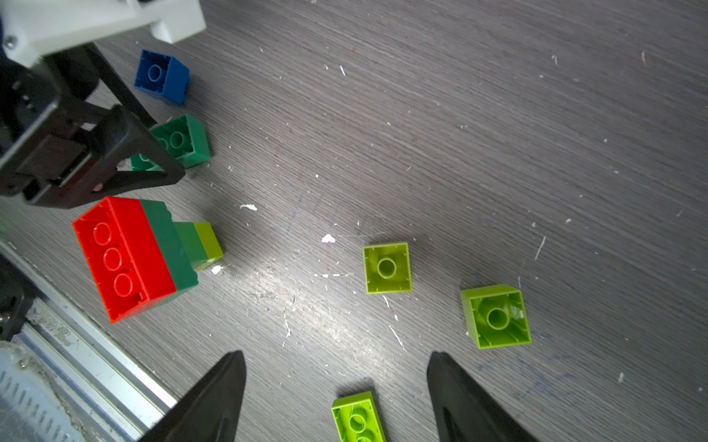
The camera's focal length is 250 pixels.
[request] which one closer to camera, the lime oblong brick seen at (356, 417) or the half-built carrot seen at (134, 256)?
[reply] The half-built carrot.
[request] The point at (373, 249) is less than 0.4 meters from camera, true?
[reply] Yes.
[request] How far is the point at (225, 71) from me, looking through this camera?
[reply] About 0.221 meters.
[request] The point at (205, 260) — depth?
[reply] About 0.196 meters.
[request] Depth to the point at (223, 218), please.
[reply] About 0.221 meters.
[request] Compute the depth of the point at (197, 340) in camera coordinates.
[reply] About 0.227 meters.
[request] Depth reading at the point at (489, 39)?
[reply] About 0.180 meters.
